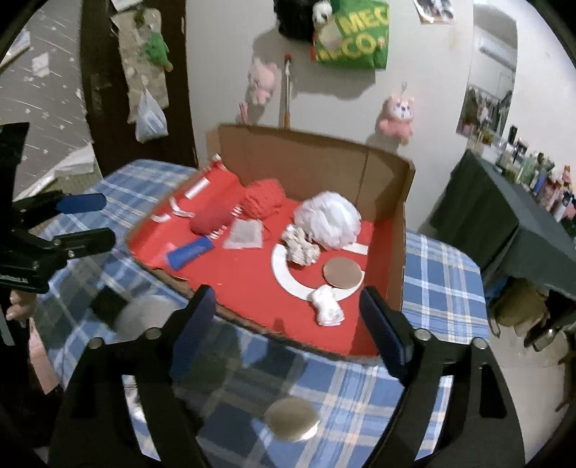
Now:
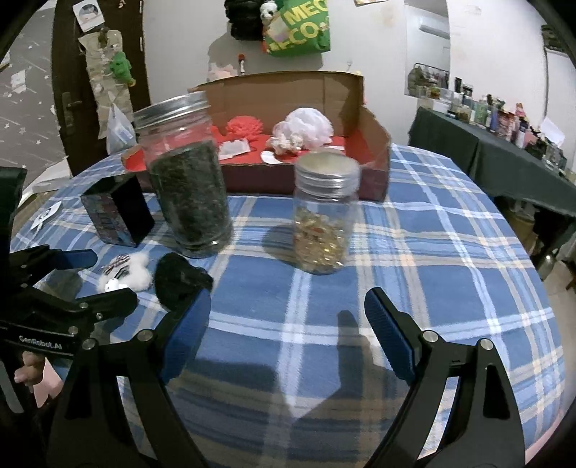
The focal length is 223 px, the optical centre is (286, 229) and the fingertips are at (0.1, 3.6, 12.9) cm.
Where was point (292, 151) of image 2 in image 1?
[304, 266]
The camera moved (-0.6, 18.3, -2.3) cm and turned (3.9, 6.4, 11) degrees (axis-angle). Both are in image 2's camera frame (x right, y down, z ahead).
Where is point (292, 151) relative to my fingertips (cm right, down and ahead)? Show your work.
Same point in image 1: (304, 266)
Lens distortion: small
Without the rotation = (304, 266) rotated by (-3.9, -6.4, -11) degrees = (288, 280)
Shift in y = 280 − 151 = 129 px
Pixels from centre = 280 − 229 = 51 px
Depth = (focal length × move down − pixels from centre × move ahead) / shift = (223 × 18.3 − 51 × (-2.3)) / 129 = (4080.9 − (-117.3)) / 129 = 4198.2 / 129 = 32.5 cm
Right of the camera ≈ 0.9 cm
Down from the camera ≈ -12.0 cm
From the fingertips = (right, down, depth) − fingertips = (0.9, -12.0, 32.5) − (0.1, 3.6, 12.9) = (0.8, -15.6, 19.6) cm
Between the fingers? no
